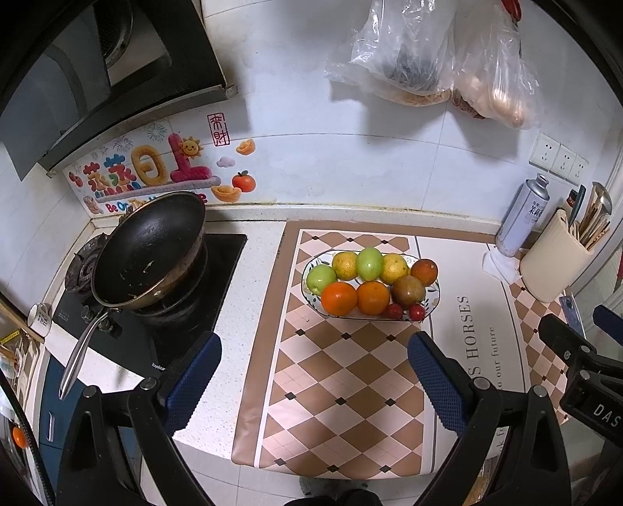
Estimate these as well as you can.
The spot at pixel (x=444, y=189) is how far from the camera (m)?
The camera is 0.498 m from the spot at pixel (x=444, y=189).
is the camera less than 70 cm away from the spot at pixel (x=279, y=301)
yes
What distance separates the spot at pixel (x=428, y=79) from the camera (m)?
Maybe 0.236 m.
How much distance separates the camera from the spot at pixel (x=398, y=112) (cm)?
Roughly 37.7 cm.
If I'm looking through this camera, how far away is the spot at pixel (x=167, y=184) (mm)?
Approximately 567 mm.
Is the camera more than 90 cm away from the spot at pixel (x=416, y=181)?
no
